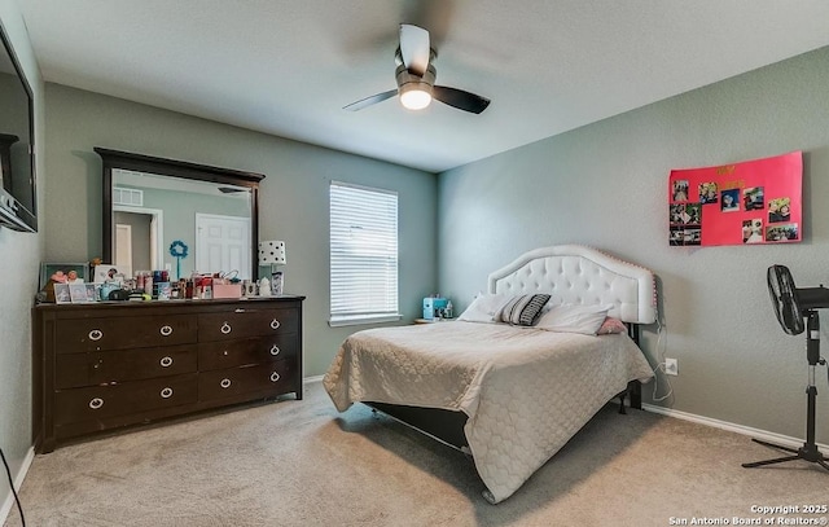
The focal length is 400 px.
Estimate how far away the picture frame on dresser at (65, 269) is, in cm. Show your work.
Endpoints: (38, 276), (89, 276)
Real size ≈ 37.0 cm
Size in pixels = 89 - 38 = 51 px
Depth = focal length · real size / size in pixels = 400 · 37.0 / 51 = 290.2 cm
